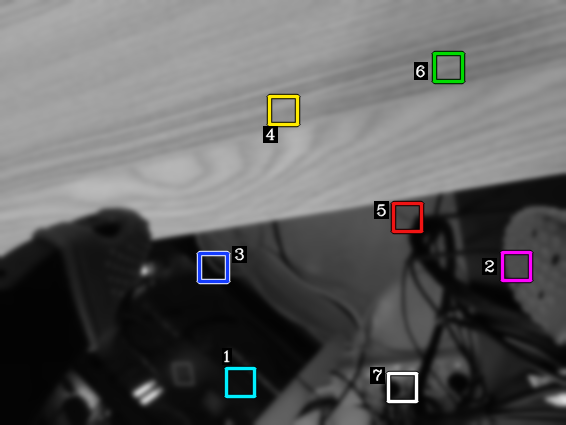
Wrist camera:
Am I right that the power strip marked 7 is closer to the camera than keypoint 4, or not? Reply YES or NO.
NO.

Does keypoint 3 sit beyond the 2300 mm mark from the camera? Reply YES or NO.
NO.

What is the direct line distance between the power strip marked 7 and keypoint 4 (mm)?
Roughly 859 mm.

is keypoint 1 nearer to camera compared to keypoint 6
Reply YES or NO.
NO.

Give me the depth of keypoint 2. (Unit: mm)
Roughly 103 mm.

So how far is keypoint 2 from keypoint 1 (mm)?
Roughly 775 mm.

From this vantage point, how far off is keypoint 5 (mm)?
Roughly 881 mm.

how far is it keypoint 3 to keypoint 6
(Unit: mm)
Roughly 853 mm.

